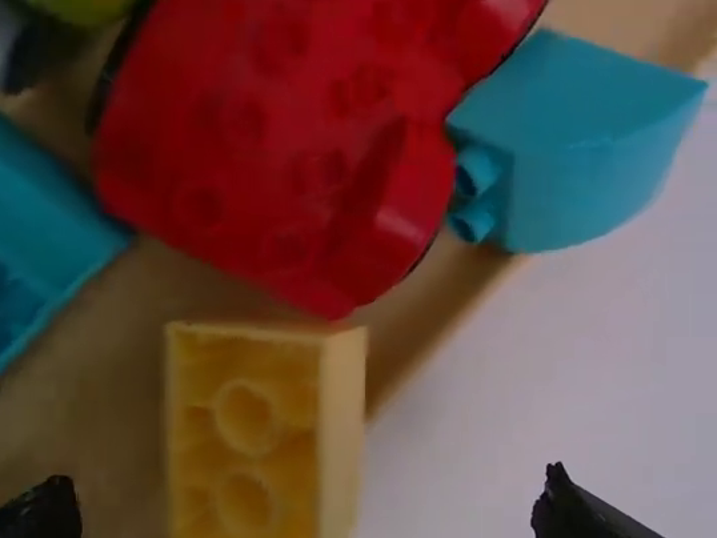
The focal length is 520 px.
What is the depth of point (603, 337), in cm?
14.3
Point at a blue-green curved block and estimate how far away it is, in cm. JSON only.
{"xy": [597, 143], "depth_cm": 8.9}
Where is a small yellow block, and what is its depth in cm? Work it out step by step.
Position in the image: (252, 466)
Edges: (165, 469), (358, 475)
Apparent span = √((358 − 165)² + (475 − 469)²) = 193 px
Actual span ≈ 3.6 cm
Depth = focal length × actual span / apparent span = 520 × 3.6 / 193 = 9.7 cm
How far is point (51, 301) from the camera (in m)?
0.082
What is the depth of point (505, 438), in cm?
13.8
